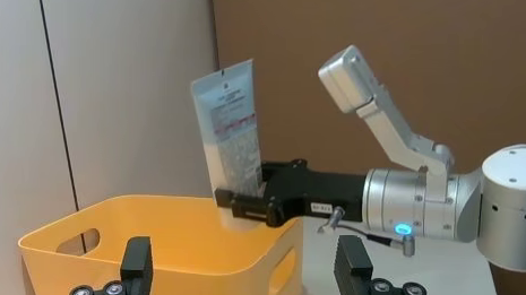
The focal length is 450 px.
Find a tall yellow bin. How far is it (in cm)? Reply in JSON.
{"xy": [226, 284], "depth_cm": 38.1}
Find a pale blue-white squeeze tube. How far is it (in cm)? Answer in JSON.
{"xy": [224, 92], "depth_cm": 42.0}
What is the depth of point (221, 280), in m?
0.380
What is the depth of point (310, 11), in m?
0.803
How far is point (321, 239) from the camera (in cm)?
72.8
